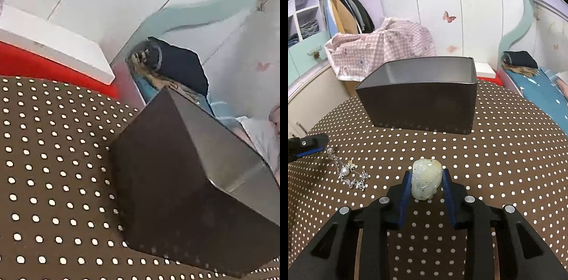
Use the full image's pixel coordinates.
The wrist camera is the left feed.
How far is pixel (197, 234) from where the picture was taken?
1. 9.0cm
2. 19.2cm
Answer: 2.
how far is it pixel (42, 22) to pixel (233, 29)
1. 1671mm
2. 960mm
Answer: 2.
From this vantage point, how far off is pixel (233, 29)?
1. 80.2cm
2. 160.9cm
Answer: 2.
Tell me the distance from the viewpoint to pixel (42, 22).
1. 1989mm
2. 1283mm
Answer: 2.
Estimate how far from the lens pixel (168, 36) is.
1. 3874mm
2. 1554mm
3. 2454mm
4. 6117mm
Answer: 2.
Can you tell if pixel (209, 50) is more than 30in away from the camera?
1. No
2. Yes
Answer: 2.
